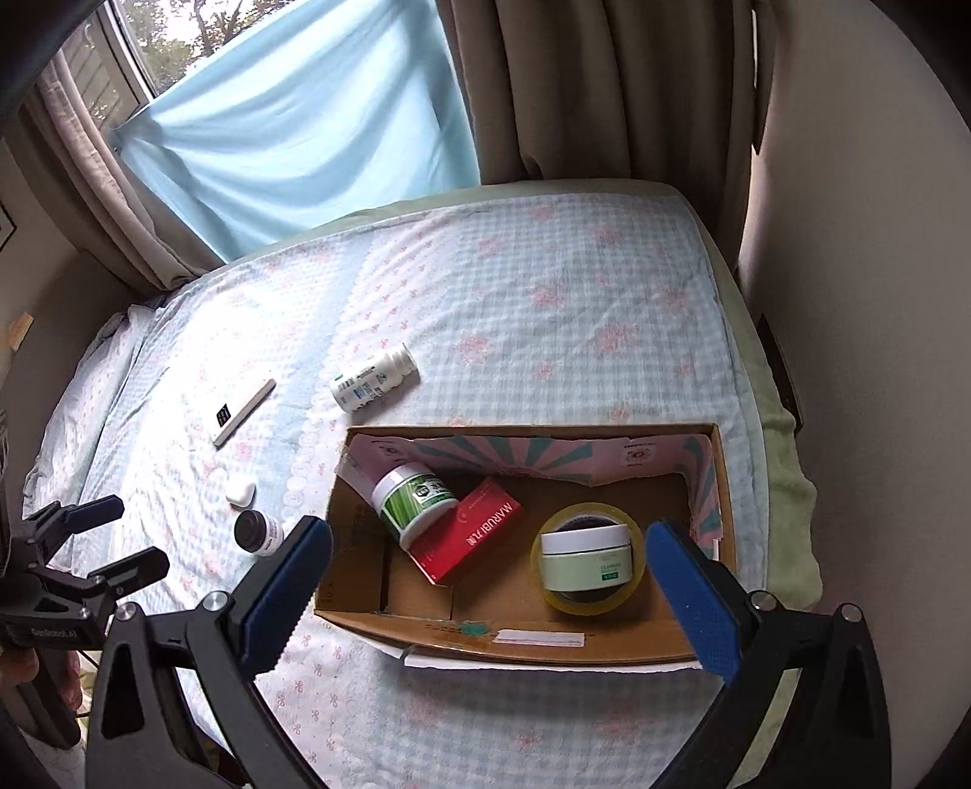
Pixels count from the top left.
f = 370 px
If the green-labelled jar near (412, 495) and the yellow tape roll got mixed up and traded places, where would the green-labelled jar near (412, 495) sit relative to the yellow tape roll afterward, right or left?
Right
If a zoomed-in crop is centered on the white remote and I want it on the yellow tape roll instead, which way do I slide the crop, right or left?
Right
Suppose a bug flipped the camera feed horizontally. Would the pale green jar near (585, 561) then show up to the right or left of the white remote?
Left
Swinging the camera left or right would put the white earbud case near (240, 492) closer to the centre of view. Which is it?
Left
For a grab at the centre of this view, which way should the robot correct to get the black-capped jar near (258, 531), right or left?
Left
